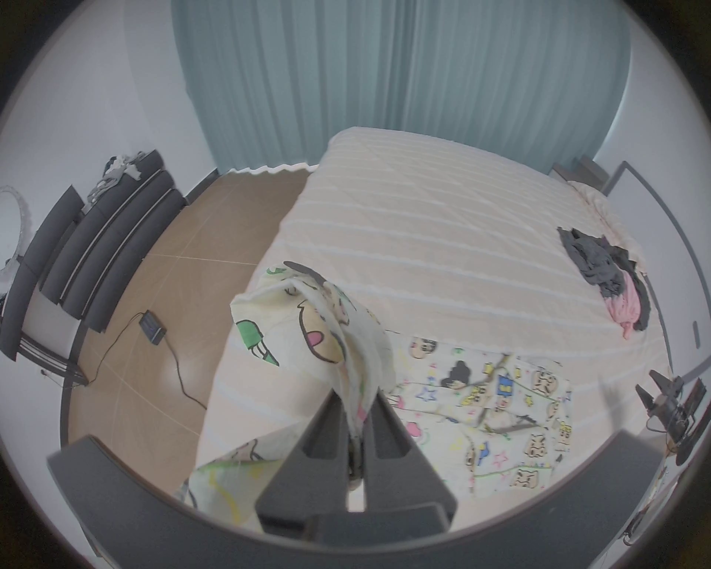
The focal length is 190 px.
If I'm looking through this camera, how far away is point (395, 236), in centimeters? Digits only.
41.2
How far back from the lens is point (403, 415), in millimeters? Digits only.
232
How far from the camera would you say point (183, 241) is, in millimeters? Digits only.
1007
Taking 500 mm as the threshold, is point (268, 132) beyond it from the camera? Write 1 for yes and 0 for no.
1
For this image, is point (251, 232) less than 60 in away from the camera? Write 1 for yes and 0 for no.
1
